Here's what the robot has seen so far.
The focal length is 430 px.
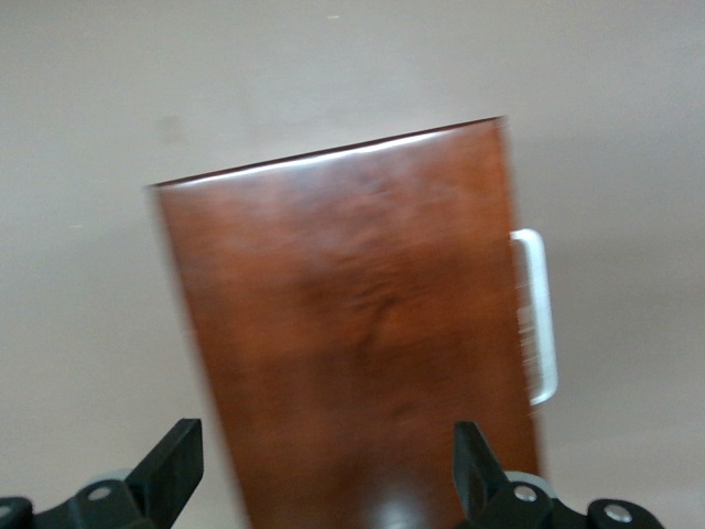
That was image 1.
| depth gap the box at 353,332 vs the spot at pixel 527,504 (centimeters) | 22.5 |
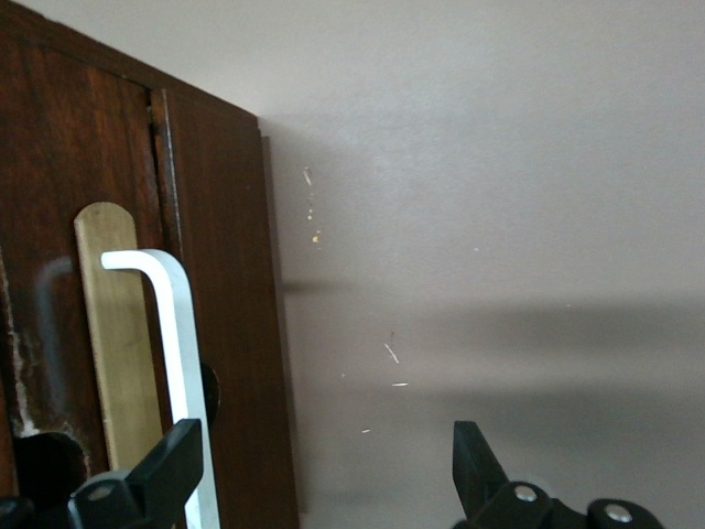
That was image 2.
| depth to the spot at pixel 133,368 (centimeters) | 18.0 |
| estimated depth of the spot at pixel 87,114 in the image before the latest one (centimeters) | 49.0 |
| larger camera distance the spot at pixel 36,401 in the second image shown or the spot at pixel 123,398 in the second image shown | spot at pixel 123,398 in the second image shown |
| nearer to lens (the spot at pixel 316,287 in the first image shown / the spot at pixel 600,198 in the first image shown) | spot at pixel 316,287 in the first image shown |
